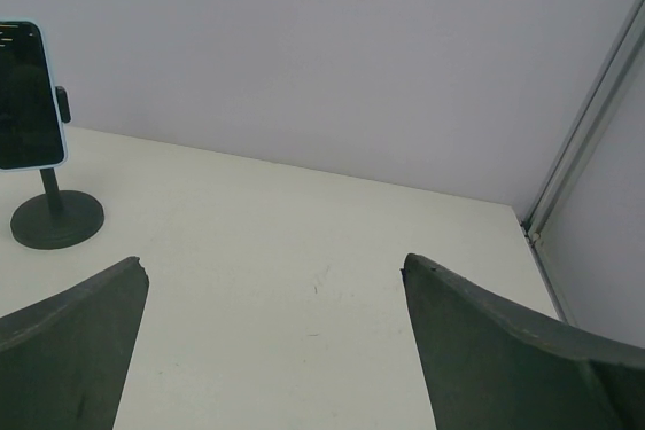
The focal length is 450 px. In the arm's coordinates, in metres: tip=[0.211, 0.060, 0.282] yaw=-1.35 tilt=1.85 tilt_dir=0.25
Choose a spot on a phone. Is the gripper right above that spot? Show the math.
Phone: at (4, 52)
Going straight down, the gripper lands: below the image
Gap right in the image ≈ -0.260 m
Gap up in the image ≈ 0.324 m
Image right, in the arm's axes = (cos(yaw), sin(yaw)) = (cos(-1.35), sin(-1.35)) = (0.219, -0.976)
Image up, in the arm's axes = (-sin(yaw), cos(yaw)) = (0.976, 0.219)
Move = gap right × image right + gap up × image up = -0.260 × (0.219, -0.976) + 0.324 × (0.976, 0.219) = (0.259, 0.325) m
Goal = tip + move = (0.211, 0.060) + (0.259, 0.325) = (0.470, 0.385) m
Length of the move = √(0.259² + 0.325²) = 0.416 m
Lined up (within 0.02 m)? 0.416 ≥ 0.02, so no
